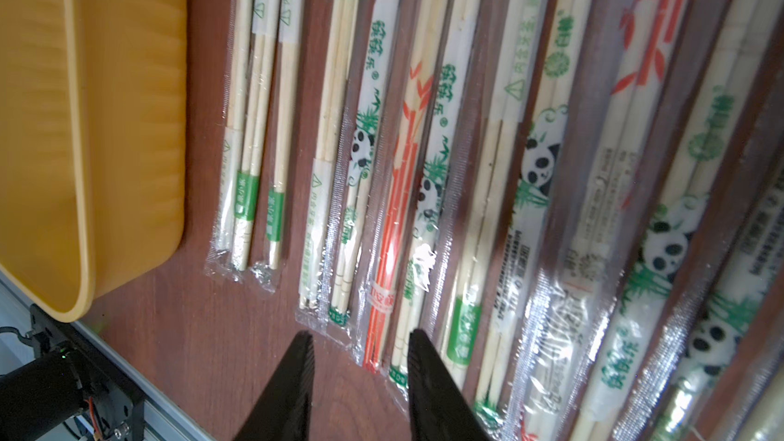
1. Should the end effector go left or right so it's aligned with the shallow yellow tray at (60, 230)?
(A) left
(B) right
A
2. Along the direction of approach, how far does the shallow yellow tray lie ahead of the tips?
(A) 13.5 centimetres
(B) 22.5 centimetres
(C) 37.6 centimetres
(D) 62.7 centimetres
A
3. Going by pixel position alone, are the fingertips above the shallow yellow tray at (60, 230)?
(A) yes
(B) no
B
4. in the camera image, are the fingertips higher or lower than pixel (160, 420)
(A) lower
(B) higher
B
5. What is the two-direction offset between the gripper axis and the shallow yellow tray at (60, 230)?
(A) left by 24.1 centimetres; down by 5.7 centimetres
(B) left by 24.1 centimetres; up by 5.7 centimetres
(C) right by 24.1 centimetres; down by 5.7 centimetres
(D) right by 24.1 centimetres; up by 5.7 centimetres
A
